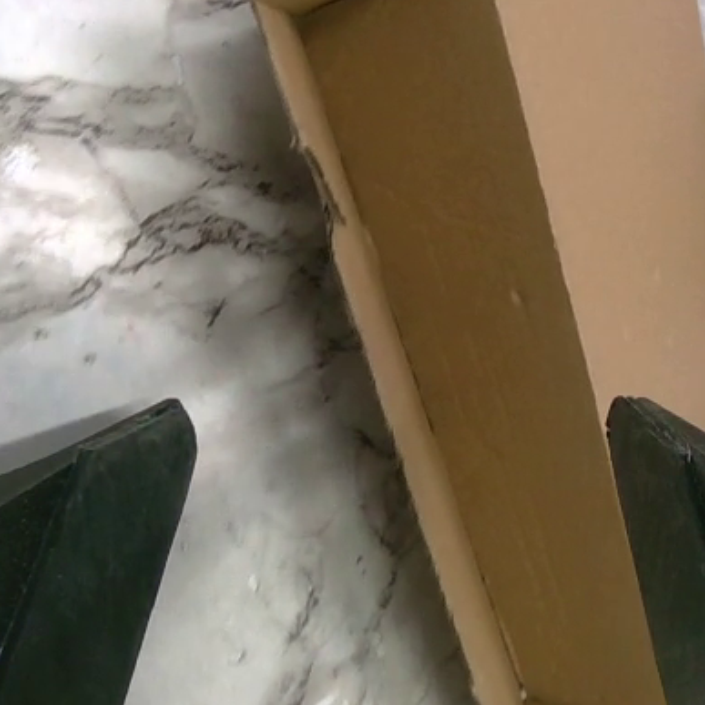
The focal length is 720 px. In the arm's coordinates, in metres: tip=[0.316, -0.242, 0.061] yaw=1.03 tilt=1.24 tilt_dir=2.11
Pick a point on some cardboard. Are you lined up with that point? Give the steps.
Cardboard: at (494, 86)
Going straight down, the gripper lands at: (250, 413)
Offset right in the image ≈ 0.019 m
Offset up in the image ≈ 0.075 m
Image right, in the arm's axes = (cos(yaw), sin(yaw)) = (cos(1.03), sin(1.03)) = (0.515, 0.857)
Image up, in the arm's axes = (-sin(yaw), cos(yaw)) = (-0.857, 0.515)
Move = offset right × image right + offset up × image up = 0.019 × (0.515, 0.857) + 0.075 × (-0.857, 0.515) = (-0.054, 0.055) m
New position = tip + move = (0.316, -0.242) + (-0.054, 0.055) = (0.262, -0.187) m
Distance to move = √((-0.054)² + 0.055²) = 0.077 m
Lined up (within 0.02 m)? 0.077 ≥ 0.02, so no
